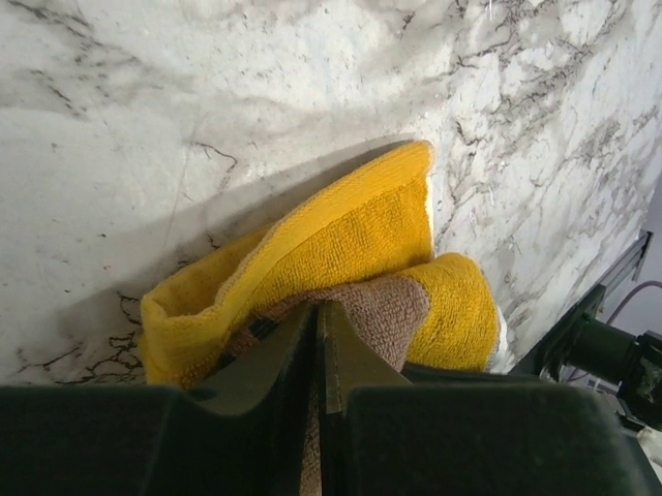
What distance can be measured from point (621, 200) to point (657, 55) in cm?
16.2

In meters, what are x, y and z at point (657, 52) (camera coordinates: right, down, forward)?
(0.298, -0.179, 0.402)

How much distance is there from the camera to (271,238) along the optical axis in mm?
130

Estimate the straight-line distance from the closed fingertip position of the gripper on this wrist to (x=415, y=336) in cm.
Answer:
4.1

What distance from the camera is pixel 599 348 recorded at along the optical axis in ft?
1.613

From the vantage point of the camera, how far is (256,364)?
0.090 meters

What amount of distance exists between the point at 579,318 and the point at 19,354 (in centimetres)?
55.1

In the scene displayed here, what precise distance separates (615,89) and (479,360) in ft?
0.960

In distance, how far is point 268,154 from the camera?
135 millimetres

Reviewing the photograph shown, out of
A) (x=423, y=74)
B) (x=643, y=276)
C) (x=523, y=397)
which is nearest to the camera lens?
(x=523, y=397)

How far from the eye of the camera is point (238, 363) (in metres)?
0.092

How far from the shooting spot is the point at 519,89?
0.774ft

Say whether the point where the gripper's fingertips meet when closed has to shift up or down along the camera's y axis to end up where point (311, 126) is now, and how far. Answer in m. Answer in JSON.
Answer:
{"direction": "up", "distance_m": 0.059}

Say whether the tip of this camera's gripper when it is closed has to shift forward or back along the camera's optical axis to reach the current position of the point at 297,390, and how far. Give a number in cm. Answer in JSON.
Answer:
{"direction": "back", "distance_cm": 5.2}

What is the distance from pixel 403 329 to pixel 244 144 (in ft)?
0.261

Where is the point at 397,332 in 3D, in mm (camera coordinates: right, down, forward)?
(22, 28, 150)

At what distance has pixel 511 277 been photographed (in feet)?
1.069

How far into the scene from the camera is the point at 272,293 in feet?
0.447

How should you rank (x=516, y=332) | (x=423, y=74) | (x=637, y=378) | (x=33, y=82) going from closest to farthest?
(x=33, y=82) → (x=423, y=74) → (x=516, y=332) → (x=637, y=378)

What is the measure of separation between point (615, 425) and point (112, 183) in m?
0.107

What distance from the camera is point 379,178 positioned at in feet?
0.530

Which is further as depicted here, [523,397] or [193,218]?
[193,218]

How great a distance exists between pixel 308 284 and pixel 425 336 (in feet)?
0.170

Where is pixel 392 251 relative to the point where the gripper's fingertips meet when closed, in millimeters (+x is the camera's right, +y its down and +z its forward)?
(29, -19, 25)

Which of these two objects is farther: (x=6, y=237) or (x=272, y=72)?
(x=272, y=72)

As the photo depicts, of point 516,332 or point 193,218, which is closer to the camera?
point 193,218

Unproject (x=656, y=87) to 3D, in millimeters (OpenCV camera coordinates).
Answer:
(329, -163, 446)
